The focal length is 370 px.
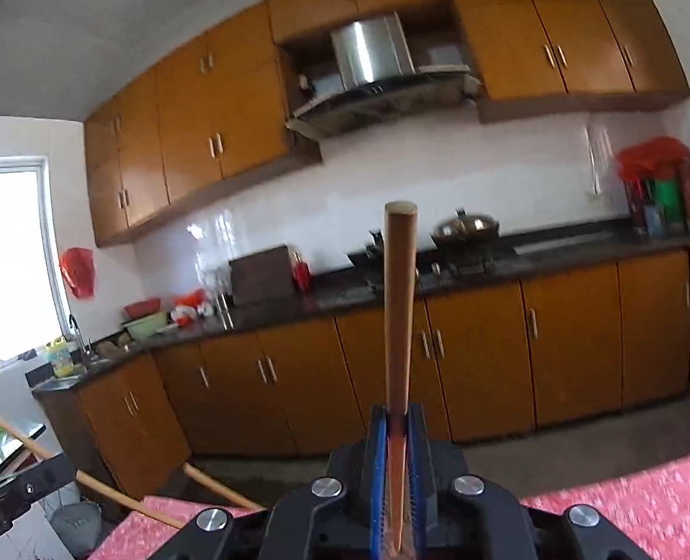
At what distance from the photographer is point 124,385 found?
5.544 feet

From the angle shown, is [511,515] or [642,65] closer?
[511,515]

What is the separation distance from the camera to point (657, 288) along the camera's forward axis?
3.733ft

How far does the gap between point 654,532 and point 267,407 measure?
171.9 centimetres

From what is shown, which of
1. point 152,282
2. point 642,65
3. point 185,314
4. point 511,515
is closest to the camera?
point 511,515

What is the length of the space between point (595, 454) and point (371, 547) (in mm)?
1599

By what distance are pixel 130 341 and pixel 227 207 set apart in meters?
1.159

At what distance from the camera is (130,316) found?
7.574ft

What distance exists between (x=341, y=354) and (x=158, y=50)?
234.1cm

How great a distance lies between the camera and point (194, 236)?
2.439 meters

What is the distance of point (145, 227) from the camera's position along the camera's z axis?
89.42 inches

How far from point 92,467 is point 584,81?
2959mm

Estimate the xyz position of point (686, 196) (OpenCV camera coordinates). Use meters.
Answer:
(1.626, -0.481, 1.213)

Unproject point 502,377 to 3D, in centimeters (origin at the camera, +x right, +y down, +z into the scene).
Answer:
(64.6, 39.7, 140.5)

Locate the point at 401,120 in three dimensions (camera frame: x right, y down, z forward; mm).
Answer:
(284, -892, 1927)

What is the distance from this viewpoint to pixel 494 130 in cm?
178.8

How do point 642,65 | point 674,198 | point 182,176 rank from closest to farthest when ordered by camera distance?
point 642,65, point 674,198, point 182,176

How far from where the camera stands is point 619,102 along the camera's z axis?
1377 millimetres

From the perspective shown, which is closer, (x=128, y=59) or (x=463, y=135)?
(x=463, y=135)

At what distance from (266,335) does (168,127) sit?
138.3 centimetres

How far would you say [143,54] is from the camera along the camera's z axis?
1.998 meters

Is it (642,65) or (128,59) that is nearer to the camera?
(642,65)

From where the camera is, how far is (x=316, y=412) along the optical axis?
1.675 metres
